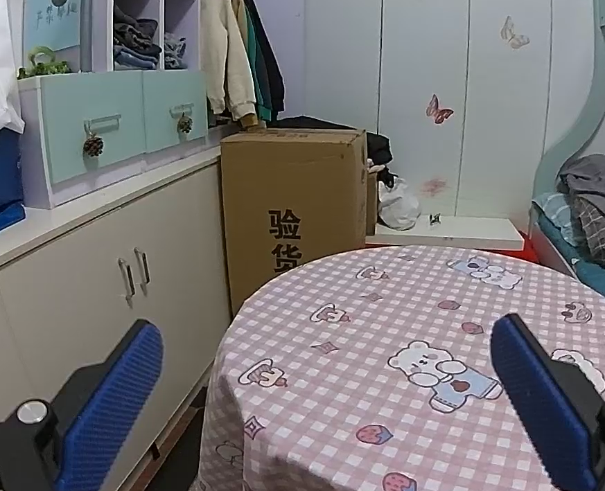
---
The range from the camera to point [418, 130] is 1.85 metres.
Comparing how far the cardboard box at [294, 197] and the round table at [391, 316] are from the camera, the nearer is the round table.
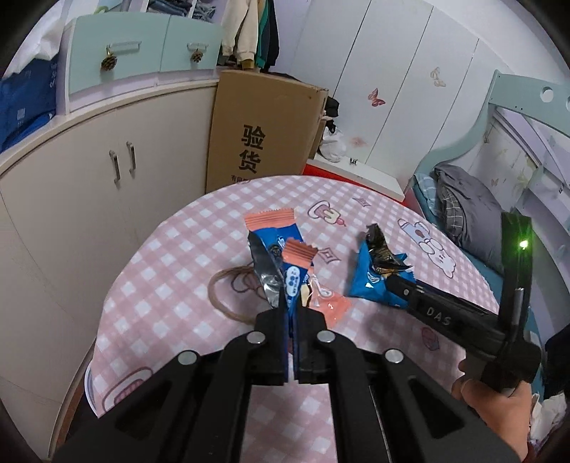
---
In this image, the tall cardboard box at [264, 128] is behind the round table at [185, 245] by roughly 0.63 metres.
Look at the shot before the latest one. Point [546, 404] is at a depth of 0.08 metres.
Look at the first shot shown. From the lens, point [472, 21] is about 1.60 metres away.
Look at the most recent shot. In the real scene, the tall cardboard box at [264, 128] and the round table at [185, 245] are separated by 0.79 metres, point to point.
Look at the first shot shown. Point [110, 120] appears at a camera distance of 0.97 metres.
